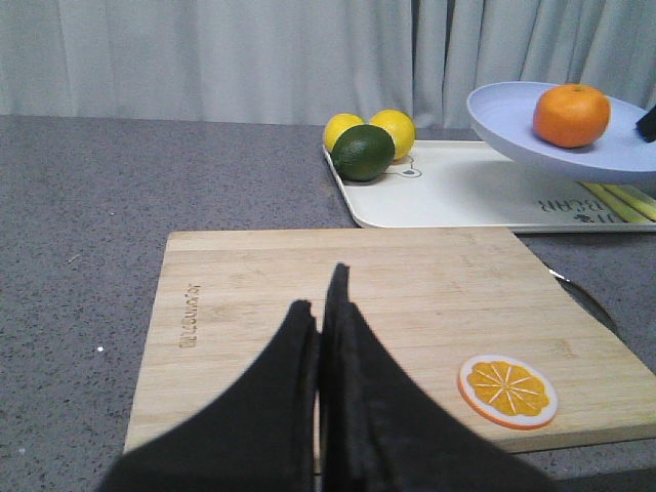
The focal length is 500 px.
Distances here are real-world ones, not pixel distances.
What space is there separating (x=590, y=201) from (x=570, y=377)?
0.354m

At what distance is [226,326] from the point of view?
1.124 ft

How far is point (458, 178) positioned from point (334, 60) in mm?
281

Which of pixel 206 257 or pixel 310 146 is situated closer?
pixel 206 257

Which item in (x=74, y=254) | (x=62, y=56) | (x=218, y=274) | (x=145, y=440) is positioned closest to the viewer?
(x=145, y=440)

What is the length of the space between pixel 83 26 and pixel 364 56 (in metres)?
0.404

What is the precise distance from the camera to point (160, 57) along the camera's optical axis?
735 mm

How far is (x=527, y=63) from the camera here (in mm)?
835

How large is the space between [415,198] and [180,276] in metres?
0.303

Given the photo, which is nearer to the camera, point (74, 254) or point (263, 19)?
point (74, 254)

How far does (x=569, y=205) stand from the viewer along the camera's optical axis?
1.974 ft

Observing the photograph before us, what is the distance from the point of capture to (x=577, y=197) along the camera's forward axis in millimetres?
626

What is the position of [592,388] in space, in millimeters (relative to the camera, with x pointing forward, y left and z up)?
(319, -166, -104)

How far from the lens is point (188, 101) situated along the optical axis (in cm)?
77.5

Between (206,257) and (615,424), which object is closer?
(615,424)

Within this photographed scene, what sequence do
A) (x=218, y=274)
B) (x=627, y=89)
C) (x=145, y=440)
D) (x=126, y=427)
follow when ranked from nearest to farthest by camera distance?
(x=145, y=440), (x=126, y=427), (x=218, y=274), (x=627, y=89)

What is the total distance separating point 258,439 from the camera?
0.064 m

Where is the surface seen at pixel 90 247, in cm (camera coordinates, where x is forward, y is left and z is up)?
(44.8, 21.1, -2.2)

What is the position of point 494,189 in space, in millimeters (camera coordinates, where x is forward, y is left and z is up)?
(632, -208, 43)

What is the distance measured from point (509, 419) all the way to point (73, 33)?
0.718 m

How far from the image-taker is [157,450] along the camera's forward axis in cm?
6.0

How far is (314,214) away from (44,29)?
0.476m

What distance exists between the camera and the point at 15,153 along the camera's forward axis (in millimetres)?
621
